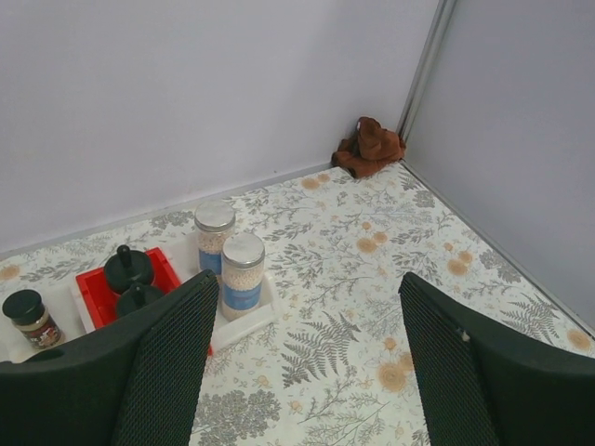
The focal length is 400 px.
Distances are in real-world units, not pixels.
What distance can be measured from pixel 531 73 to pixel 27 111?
2.724 ft

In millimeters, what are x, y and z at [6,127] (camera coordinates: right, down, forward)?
(-400, -131, 565)

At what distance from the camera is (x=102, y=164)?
26.77 inches

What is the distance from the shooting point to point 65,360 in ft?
0.233

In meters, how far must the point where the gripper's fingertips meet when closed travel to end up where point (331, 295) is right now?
0.558

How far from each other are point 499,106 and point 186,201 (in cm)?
66.4

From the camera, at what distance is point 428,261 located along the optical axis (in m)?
0.773

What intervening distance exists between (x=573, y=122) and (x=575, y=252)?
0.250 m

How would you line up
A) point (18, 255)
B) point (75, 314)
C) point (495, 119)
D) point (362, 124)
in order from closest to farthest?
1. point (75, 314)
2. point (18, 255)
3. point (495, 119)
4. point (362, 124)

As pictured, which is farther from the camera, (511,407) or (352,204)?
(352,204)

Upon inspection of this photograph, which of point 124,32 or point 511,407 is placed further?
point 124,32

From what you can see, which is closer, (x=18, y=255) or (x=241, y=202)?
(x=18, y=255)

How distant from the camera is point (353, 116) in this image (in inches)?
36.24

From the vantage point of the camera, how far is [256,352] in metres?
0.607

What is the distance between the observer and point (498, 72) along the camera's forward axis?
2.532 ft

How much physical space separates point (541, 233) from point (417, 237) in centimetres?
25.4

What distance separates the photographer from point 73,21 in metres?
0.522

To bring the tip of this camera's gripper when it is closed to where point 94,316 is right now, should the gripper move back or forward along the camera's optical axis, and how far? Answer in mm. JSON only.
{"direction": "forward", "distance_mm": 384}

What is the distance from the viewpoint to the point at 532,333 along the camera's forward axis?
682 mm

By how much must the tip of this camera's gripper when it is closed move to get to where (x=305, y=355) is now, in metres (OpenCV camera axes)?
(0.008, 0.183, 0.463)

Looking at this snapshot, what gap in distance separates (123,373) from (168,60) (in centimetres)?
62.7

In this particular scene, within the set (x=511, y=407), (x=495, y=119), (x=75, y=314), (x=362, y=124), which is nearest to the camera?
(x=511, y=407)

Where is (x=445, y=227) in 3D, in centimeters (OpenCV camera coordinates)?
(32.2, 0.9, 85.1)

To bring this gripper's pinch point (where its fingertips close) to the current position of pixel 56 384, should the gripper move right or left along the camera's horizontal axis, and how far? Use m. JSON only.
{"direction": "left", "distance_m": 0.039}

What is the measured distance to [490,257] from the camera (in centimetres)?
80.0

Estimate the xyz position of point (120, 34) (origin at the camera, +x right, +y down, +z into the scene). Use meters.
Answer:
(-0.242, -0.258, 0.559)

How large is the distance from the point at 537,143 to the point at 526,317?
332 millimetres
